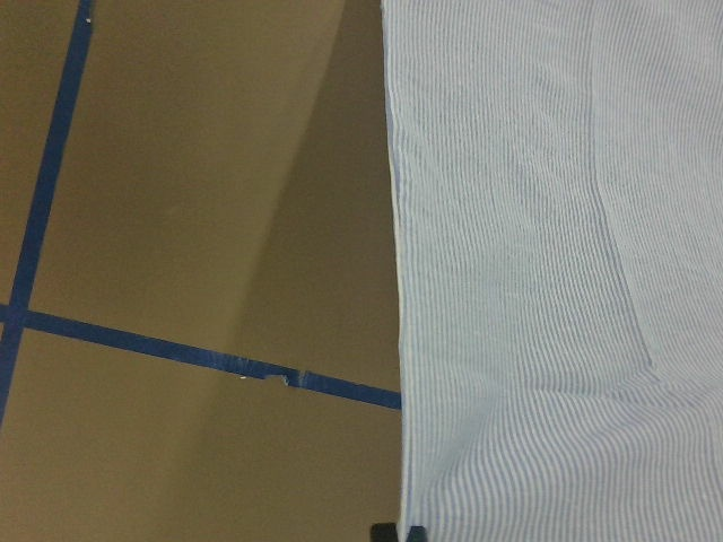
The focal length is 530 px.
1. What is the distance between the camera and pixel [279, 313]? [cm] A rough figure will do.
I'd estimate 29 cm.
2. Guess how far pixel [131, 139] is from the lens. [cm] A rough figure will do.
It's 28 cm away.
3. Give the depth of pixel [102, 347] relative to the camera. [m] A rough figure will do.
I'd say 0.27 m.
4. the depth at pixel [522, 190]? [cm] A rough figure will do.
Estimated at 27 cm.
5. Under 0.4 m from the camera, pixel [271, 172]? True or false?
True
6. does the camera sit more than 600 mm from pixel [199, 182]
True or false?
False
